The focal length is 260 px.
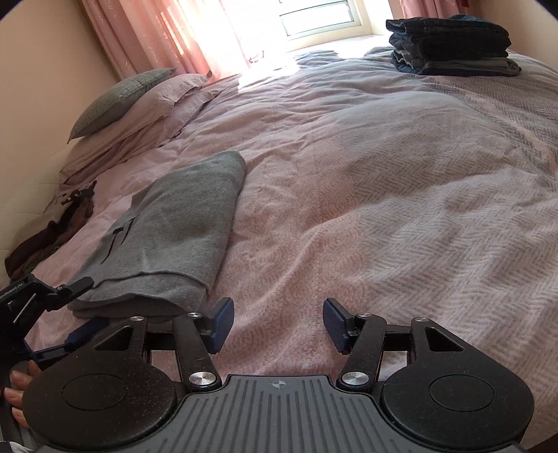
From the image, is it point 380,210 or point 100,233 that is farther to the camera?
point 100,233

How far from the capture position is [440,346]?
0.232 feet

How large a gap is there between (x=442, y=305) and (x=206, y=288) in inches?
6.69

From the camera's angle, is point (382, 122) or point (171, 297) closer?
point (171, 297)

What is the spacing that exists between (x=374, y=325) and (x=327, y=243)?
0.123 m

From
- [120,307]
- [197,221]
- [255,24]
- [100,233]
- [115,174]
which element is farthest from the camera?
[255,24]

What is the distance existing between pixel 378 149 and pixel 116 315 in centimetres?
32.3

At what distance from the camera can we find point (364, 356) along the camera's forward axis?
67 millimetres

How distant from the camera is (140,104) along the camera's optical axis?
716mm

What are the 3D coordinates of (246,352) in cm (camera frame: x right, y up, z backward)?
(-1.9, -7.3, -15.8)

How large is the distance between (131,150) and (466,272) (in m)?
0.957

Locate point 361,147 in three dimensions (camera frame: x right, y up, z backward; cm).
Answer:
(9.6, 10.4, -26.5)

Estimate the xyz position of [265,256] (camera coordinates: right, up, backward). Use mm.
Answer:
(-9, -13, -223)

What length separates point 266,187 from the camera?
29.1 cm

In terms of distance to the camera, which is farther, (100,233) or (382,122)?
(100,233)

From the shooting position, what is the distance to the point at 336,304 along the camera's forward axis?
0.122 m

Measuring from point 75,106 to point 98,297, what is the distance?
1.904 m

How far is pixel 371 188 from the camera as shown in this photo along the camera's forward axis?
9.29 inches

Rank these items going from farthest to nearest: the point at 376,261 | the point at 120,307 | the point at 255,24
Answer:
the point at 255,24, the point at 120,307, the point at 376,261

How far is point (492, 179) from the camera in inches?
6.74

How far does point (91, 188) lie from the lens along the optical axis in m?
0.701

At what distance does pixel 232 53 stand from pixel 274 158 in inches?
66.25

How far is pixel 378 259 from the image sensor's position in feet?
0.566
